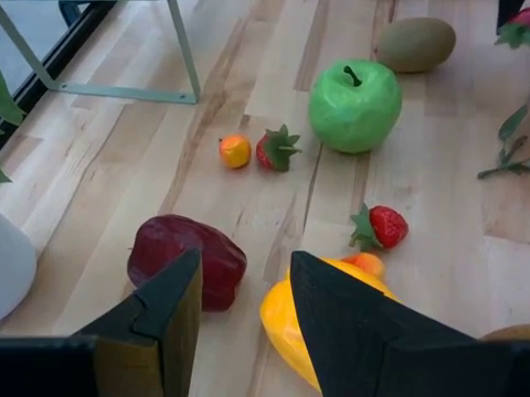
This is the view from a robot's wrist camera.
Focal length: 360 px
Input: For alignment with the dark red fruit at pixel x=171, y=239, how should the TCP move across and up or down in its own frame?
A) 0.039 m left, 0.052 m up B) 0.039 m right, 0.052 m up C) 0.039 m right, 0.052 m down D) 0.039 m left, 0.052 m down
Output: D) 0.039 m left, 0.052 m down
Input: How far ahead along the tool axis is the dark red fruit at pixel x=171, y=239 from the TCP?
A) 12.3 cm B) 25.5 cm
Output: A) 12.3 cm
